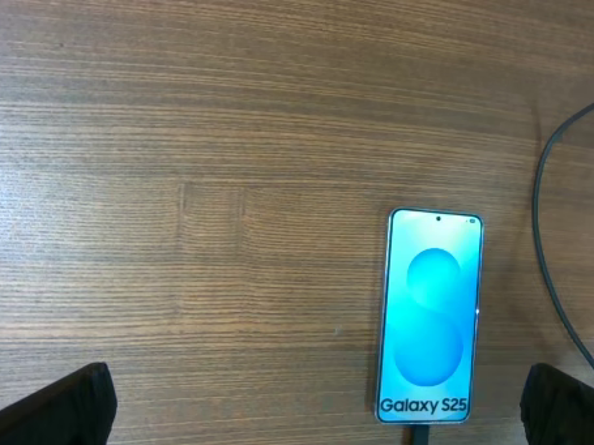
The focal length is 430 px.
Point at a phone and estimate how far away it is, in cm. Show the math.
Position in the image: (434, 239)
Opposite edges: (422, 424), (437, 211)
Span in pixels = sqrt((437 - 422)^2 + (424 - 211)^2) = 214 px
Physical span ≈ 14.6 cm
Depth = focal length * physical span / span in pixels = 430 * 14.6 / 214 = 29.3 cm
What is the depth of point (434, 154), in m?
0.30
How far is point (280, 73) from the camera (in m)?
0.28
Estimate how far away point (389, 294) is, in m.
0.29
